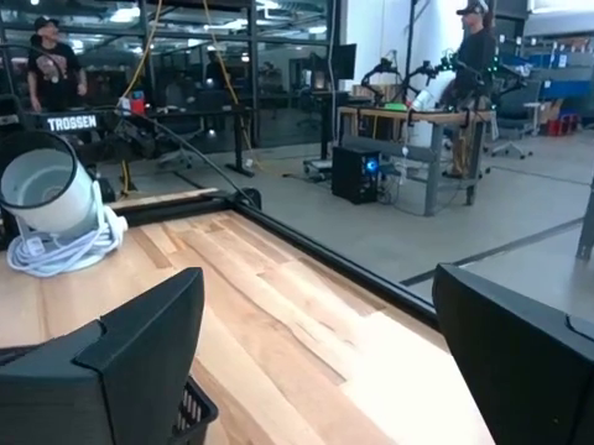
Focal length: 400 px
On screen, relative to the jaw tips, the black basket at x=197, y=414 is lower.
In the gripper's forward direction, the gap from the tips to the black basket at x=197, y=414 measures 10.3 cm.
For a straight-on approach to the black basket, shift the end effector 7.1 cm to the left and 15.2 cm down.
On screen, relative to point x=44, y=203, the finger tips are lower.
